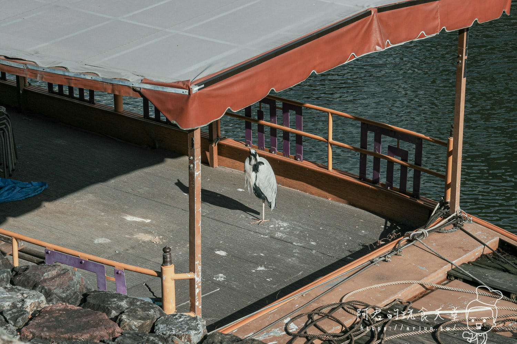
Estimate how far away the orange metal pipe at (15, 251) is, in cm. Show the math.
Endpoints: (14, 237), (15, 266)
Real size ≈ 33.6 cm
Size in the image = √((15 − 14)² + (266 − 237)²) = 29 px
Focal length ≈ 1240 px
Distance = focal length × real size ÷ size in the image = 1240 × 33.6 ÷ 29 = 1436.7 cm
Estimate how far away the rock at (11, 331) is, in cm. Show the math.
Endpoints: (4, 324), (19, 337)
Real size ≈ 17.2 cm
Size in the image = √((19 − 4)² + (337 − 324)²) = 20 px
Distance = focal length × real size ÷ size in the image = 1240 × 17.2 ÷ 20 = 1066.4 cm
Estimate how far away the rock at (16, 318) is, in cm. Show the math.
Endpoints: (2, 315), (30, 315)
Real size ≈ 25.8 cm
Size in the image = 30 − 2 = 28 px
Distance = focal length × real size ÷ size in the image = 1240 × 25.8 ÷ 28 = 1142.6 cm
